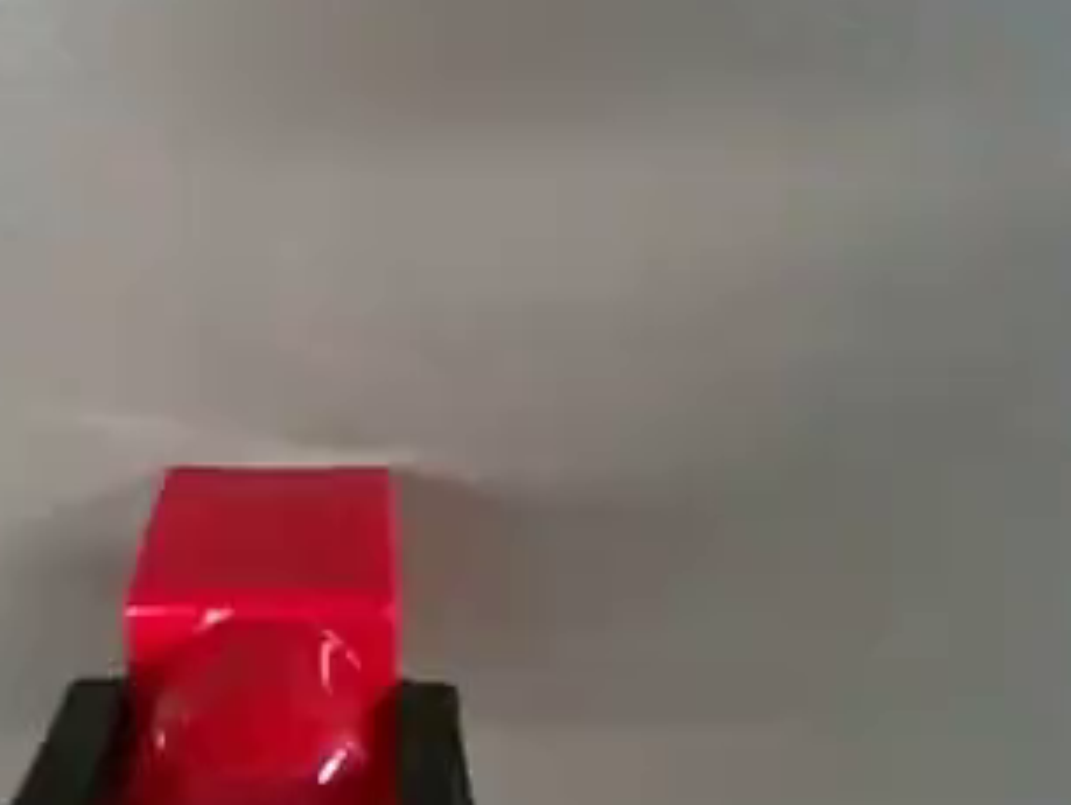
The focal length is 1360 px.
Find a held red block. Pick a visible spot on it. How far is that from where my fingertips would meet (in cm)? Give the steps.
Where the fingertips would meet: at (266, 754), depth ≈ 15.6 cm
Held red block: at (260, 579), depth ≈ 14.8 cm
Forward = object depth − fingertip depth = 14.8 − 15.6 = -0.8 cm
Right of the fingertips ≈ 0.0 cm
Down from the fingertips ≈ -2.2 cm
Distance = √(forward² + right² + down²) = √((-0.8)² + 0.0² + (-2.2)²) = 2.3 cm
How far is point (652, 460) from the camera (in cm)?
17.3
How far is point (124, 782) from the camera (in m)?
0.140
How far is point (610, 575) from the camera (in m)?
0.177
